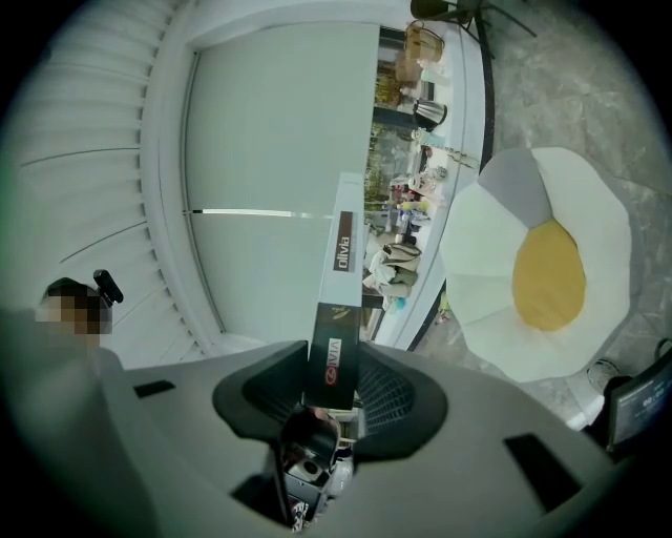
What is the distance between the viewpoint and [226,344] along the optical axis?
6.327 ft

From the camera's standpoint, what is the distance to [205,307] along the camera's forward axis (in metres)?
1.71

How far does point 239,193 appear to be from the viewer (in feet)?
3.78

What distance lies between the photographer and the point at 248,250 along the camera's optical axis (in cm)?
138.6

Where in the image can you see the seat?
(494, 273)

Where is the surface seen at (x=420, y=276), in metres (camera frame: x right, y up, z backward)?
(0.661, -0.078, -1.134)

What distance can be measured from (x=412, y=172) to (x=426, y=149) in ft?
0.87

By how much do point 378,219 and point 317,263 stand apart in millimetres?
775

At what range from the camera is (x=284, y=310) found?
1.69 m

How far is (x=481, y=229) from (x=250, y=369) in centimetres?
88.7

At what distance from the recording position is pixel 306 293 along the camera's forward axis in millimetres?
1549

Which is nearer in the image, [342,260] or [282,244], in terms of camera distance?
[342,260]

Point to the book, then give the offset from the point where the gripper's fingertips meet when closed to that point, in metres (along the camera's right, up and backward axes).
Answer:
[338, 305], offset (0.010, 0.025, -0.006)

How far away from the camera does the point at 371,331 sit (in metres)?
1.94

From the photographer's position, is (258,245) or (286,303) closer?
(258,245)

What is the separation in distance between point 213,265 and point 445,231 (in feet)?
6.80

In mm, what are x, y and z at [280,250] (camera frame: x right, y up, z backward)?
(-478, 144, -1359)

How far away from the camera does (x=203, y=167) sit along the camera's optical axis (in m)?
1.04

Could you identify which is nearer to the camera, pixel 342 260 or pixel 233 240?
pixel 342 260
